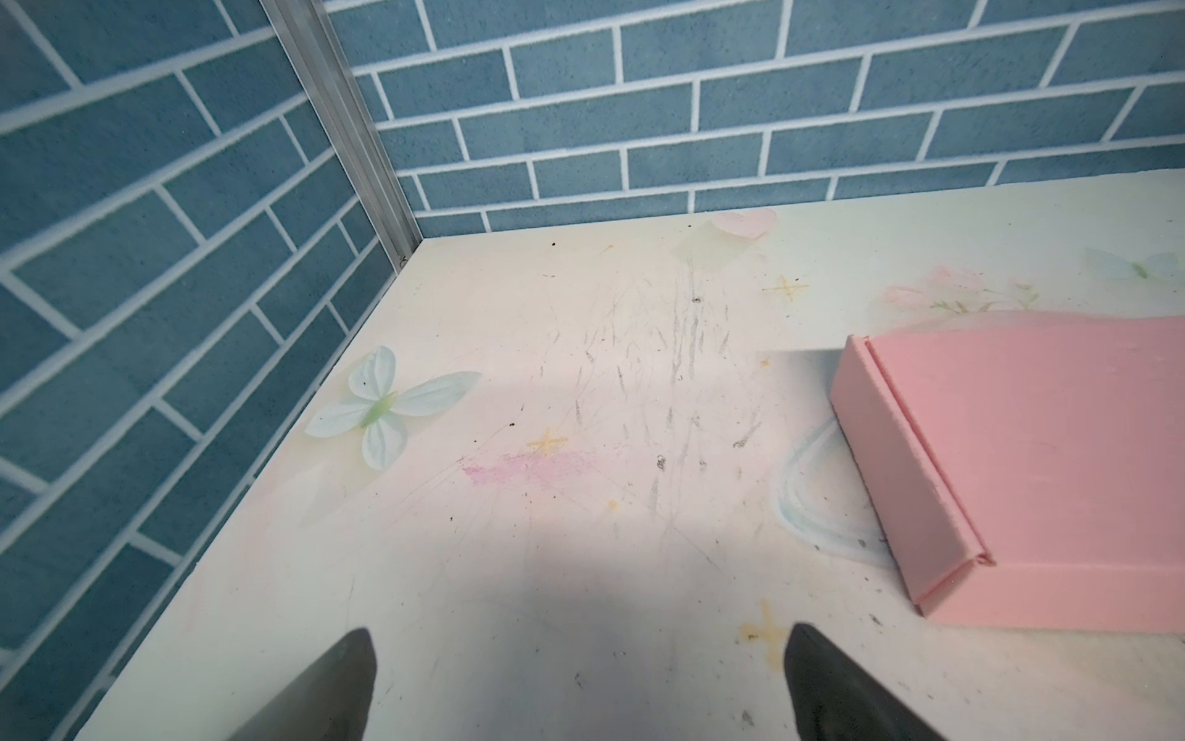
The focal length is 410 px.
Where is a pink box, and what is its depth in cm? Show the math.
Pixel: (1014, 433)
Edge pixels: (1007, 328), (1007, 626)
Apparent size = 626 − 328 = 298 px
Physical size ≈ 11.6 cm
Distance = focal length × physical size ÷ apparent size = 410 × 11.6 ÷ 298 = 16.0 cm
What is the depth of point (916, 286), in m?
0.28
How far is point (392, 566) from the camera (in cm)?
20.9
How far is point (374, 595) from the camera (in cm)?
20.1
